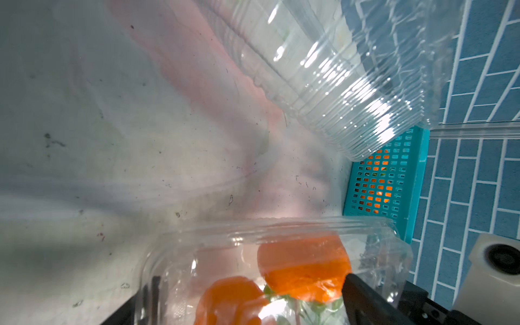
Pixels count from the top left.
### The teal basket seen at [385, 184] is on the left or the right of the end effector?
right

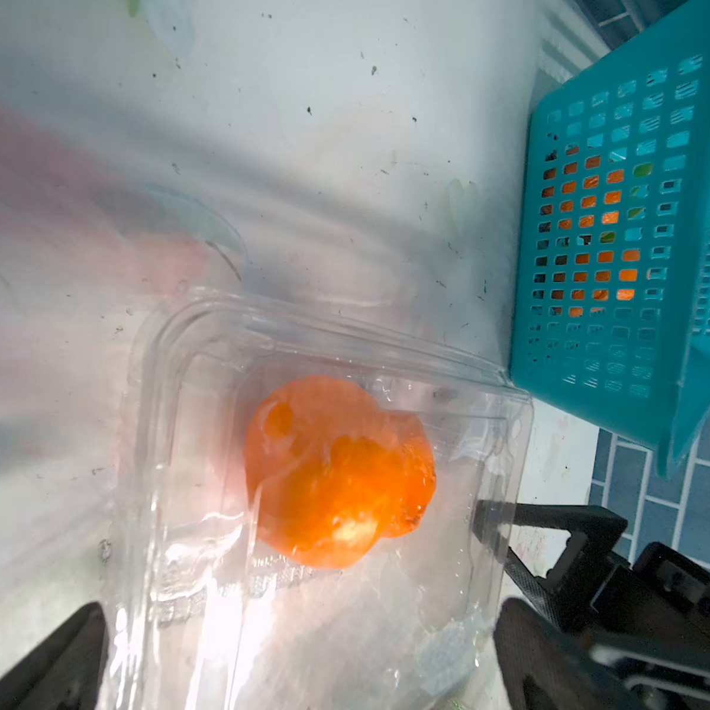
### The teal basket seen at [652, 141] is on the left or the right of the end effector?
right

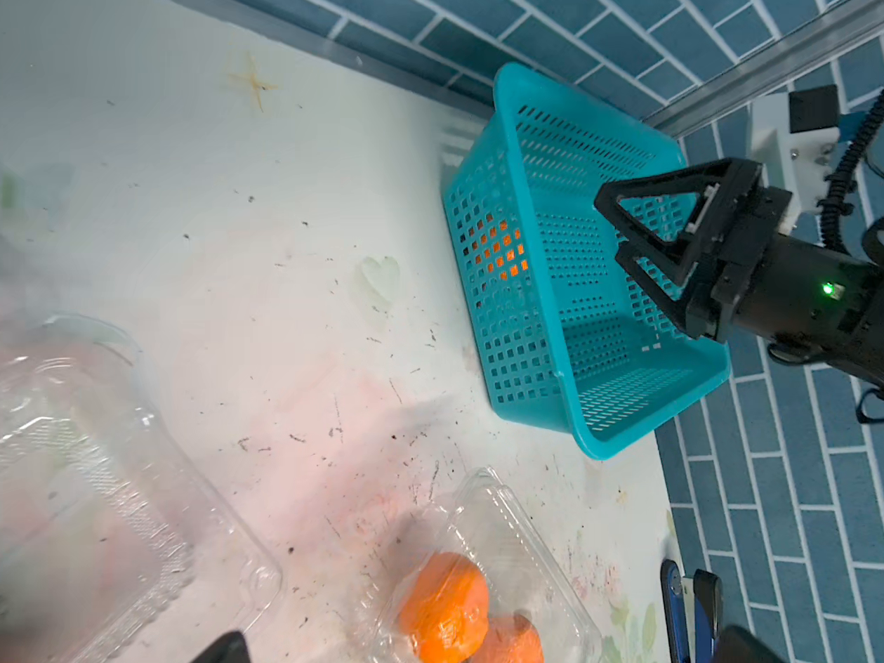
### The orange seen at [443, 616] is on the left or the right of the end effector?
left

